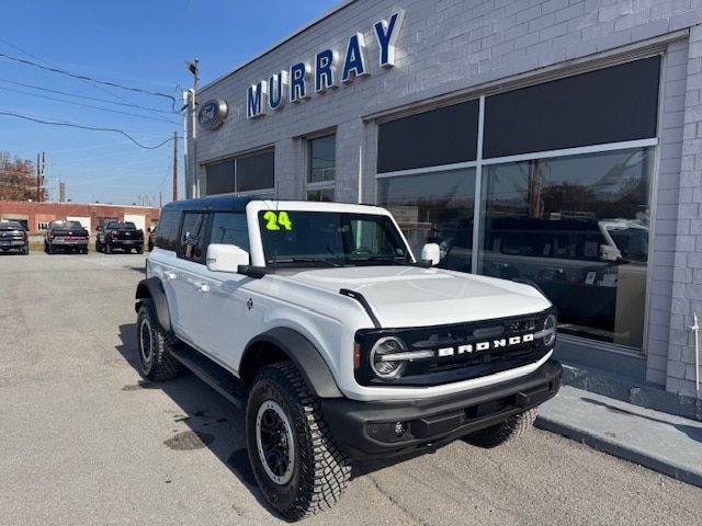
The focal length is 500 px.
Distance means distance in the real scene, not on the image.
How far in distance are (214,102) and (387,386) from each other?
40.3 ft

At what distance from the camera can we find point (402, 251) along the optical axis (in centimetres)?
449

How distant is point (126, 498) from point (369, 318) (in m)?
1.93

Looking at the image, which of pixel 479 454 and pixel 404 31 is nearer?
pixel 479 454

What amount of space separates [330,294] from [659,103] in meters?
4.05

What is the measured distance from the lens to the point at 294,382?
9.30 feet

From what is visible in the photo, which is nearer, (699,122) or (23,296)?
(699,122)

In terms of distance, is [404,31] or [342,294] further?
[404,31]

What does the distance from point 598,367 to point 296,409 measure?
12.7ft

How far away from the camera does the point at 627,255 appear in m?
5.21

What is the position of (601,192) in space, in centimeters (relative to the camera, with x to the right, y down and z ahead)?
(276, -78, 546)

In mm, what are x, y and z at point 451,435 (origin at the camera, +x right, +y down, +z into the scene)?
(553, 951, 2730)

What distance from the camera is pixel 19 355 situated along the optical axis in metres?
6.26

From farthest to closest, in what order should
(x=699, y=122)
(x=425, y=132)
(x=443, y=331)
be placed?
(x=425, y=132) > (x=699, y=122) > (x=443, y=331)

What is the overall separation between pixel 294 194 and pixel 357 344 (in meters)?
8.23

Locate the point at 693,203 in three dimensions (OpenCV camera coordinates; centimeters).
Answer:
(303, -53, 438)

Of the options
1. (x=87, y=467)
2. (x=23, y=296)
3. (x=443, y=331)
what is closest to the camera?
(x=443, y=331)

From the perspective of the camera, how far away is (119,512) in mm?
2891

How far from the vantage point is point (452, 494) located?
3156mm

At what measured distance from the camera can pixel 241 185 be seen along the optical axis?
507 inches

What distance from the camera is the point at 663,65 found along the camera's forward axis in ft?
15.6

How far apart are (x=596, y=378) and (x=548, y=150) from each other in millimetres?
2659

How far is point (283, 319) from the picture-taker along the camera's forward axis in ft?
10.0
